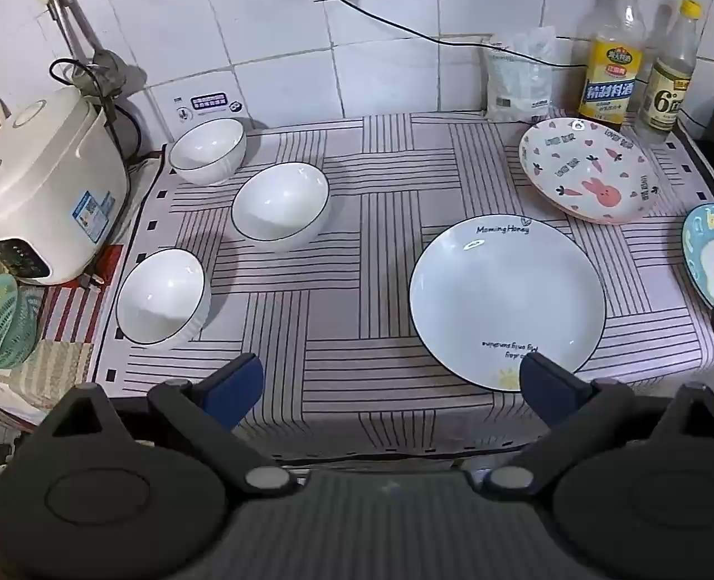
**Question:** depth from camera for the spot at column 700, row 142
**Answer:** 22.0 inches.

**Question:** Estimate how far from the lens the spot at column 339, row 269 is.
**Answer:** 18.7 inches.

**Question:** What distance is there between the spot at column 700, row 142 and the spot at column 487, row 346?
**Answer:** 24.9 inches.

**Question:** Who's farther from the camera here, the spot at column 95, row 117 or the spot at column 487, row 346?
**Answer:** The spot at column 95, row 117.

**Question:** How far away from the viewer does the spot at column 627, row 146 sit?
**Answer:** 18.7 inches.

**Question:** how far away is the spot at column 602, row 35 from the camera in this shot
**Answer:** 16.0 inches.

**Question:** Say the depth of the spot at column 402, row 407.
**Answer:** 15.2 inches.

